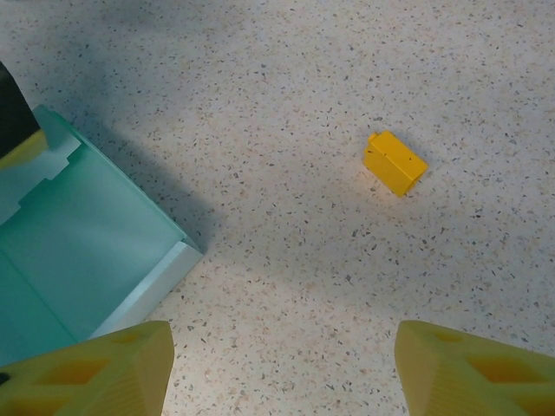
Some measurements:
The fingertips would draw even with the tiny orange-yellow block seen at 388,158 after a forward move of 14.8 cm.
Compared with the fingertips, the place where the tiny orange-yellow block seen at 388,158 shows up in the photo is higher.
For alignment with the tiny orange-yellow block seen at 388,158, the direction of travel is right.
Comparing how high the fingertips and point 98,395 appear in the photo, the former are higher.
